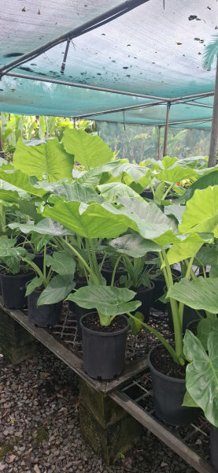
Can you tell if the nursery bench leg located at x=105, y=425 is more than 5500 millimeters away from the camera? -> No
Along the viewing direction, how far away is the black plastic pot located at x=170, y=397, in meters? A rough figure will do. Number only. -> 1.98
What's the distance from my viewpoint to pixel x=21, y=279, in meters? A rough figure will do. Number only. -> 2.92
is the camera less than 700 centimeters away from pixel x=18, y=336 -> Yes
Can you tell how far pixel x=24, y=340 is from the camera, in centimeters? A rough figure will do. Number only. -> 319
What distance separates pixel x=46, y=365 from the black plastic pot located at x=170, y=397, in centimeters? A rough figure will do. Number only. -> 138
